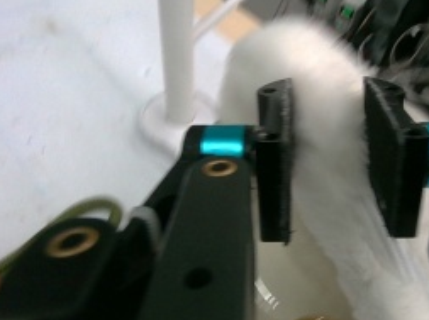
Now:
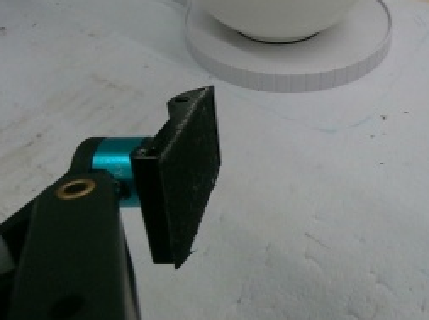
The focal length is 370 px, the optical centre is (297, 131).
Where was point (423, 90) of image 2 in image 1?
out of view
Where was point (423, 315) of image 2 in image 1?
out of view
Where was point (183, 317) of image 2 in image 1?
out of view
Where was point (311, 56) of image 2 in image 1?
out of view
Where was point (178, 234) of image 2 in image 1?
on the gripper
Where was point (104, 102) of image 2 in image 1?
out of view
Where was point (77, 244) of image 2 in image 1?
on the gripper
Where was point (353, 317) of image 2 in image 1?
out of view
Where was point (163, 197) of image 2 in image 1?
on the gripper
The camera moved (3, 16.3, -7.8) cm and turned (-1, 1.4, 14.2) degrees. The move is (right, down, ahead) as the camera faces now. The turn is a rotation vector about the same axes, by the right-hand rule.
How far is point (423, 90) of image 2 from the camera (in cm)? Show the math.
Same point in image 1: out of view, so can't triangulate
Estimated depth ~ 25.5 cm
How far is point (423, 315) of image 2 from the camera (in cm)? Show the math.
Same point in image 1: out of view, so can't triangulate
Estimated depth ~ 15.2 cm
